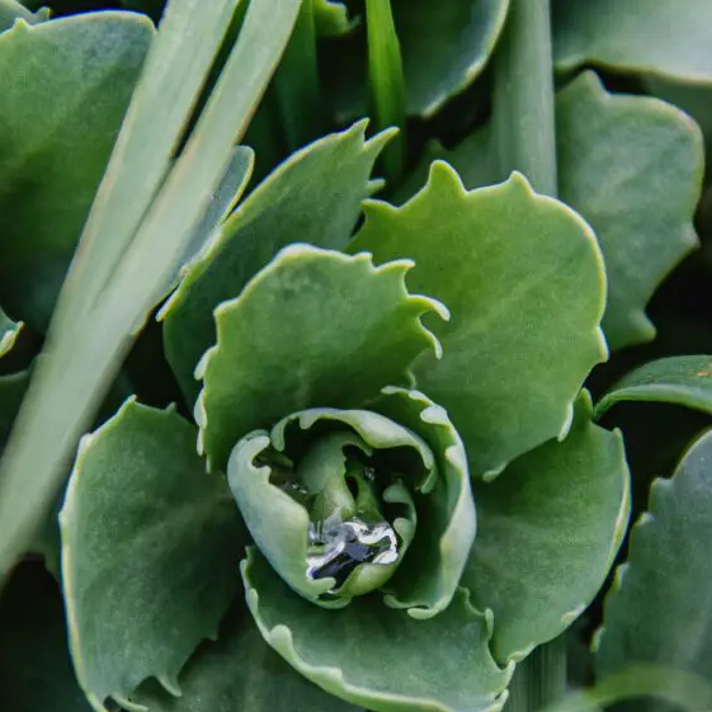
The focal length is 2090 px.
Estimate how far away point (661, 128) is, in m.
0.23
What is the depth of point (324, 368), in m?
0.21
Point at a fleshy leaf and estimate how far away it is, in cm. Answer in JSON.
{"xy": [499, 307], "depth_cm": 21.4}
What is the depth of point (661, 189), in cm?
22.9
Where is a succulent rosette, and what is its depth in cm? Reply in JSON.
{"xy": [348, 482], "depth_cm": 21.6}
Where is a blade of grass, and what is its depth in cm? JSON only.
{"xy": [375, 6], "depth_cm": 22.2}
